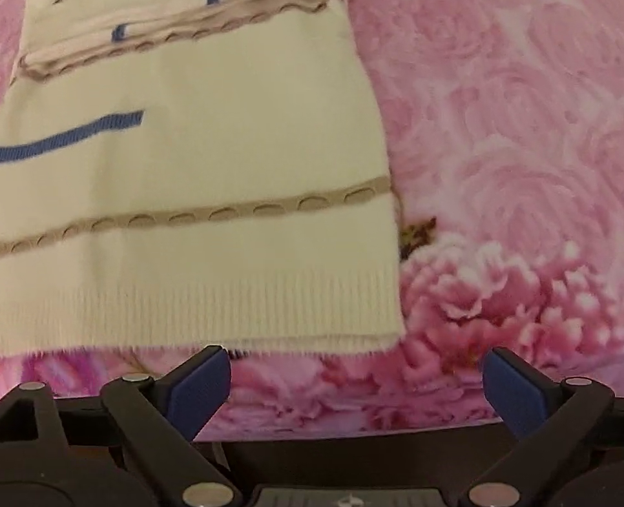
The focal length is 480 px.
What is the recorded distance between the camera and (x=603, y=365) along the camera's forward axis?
329mm

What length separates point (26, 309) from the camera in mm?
378

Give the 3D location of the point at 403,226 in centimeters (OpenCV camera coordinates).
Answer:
(7.0, -2.1, 36.2)

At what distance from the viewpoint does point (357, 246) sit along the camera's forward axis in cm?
35.0

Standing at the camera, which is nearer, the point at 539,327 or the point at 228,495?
the point at 228,495

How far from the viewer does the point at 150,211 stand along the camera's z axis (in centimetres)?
38.5

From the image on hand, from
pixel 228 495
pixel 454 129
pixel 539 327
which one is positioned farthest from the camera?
pixel 454 129

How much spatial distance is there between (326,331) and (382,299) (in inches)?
1.77

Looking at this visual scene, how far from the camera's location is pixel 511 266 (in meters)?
0.337

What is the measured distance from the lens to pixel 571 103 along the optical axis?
0.380 meters

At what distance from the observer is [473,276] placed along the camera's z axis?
340mm

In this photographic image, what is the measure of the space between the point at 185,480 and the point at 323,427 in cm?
42.6

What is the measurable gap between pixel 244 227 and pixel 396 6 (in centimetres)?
28.9

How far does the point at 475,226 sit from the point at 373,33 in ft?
0.748

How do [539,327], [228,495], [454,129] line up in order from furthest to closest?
[454,129]
[539,327]
[228,495]

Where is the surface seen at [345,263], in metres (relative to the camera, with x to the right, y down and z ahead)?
(0.024, 0.007, 0.348)

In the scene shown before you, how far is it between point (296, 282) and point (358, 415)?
16.8 centimetres

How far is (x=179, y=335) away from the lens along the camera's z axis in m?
0.350

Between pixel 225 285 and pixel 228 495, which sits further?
pixel 225 285

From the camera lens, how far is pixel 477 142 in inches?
14.95

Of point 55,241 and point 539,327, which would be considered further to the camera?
point 55,241

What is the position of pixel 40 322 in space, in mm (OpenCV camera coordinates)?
(-240, 61, 372)

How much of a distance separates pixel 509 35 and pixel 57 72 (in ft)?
1.652
